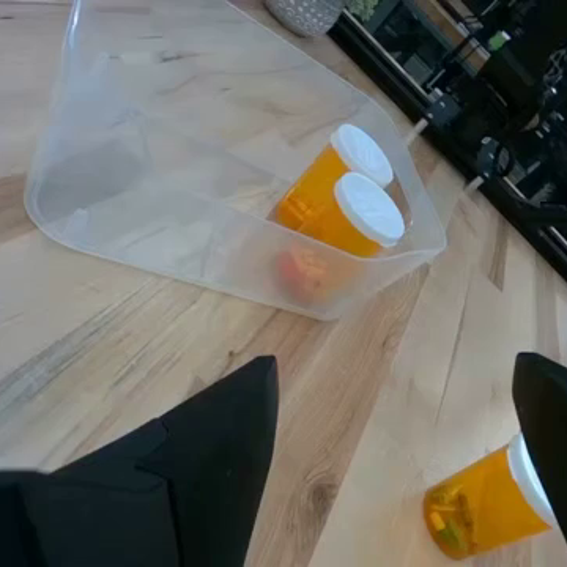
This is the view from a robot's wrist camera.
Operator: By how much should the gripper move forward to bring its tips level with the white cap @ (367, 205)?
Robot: Approx. 169 mm
